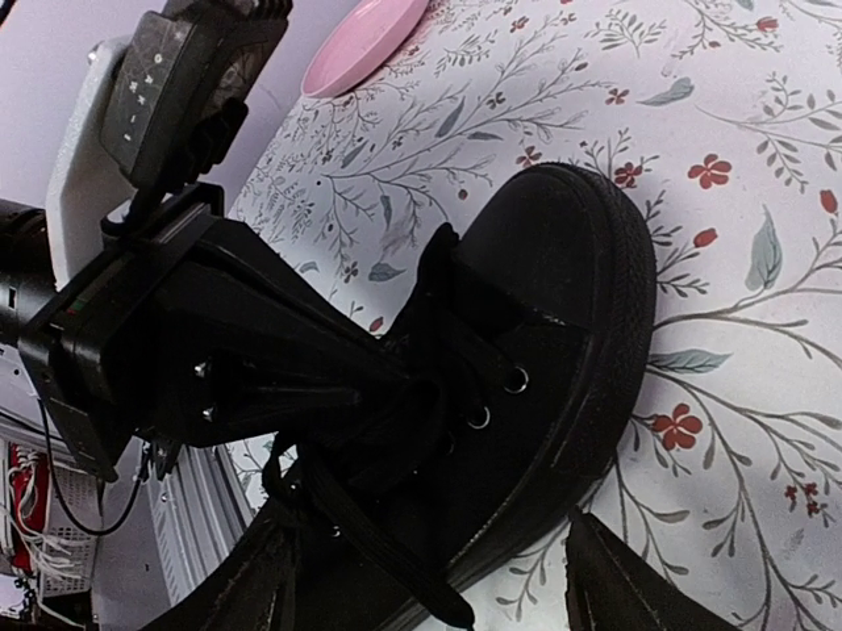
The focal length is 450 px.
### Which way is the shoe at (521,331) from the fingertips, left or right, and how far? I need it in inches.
1.1 inches to the right

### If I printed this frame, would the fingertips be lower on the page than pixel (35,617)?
No

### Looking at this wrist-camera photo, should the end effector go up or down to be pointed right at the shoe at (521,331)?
Up

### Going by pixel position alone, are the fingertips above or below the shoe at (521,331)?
Below

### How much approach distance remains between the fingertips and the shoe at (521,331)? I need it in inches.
1.9 inches

